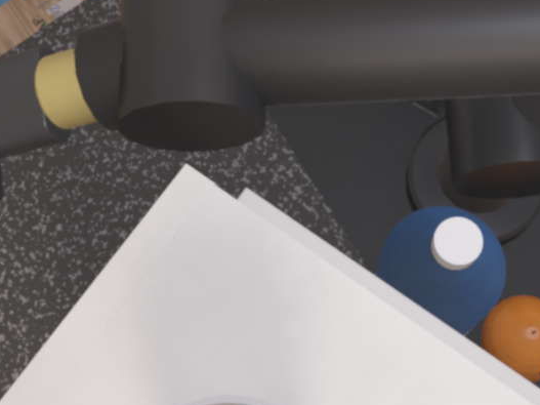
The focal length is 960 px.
> Say which is more distant from the camera: point (130, 217) or the bottle near (445, 265).
Point (130, 217)
> Say which is more distant from the camera: point (523, 306) or point (350, 350).
Point (523, 306)
> Say which is more distant from the camera: point (525, 22) or point (69, 145).
Point (69, 145)
> Say which is more distant from the camera: point (190, 322) or point (502, 275).
Point (502, 275)
> Next, the distance between the bottle near (445, 265) and point (525, 22). Measure in meters. A rough figure will do.
0.16 m
> Estimate the real-world distance between point (190, 322) and point (523, 306). Measure in meters. A rough figure will do.
0.44 m
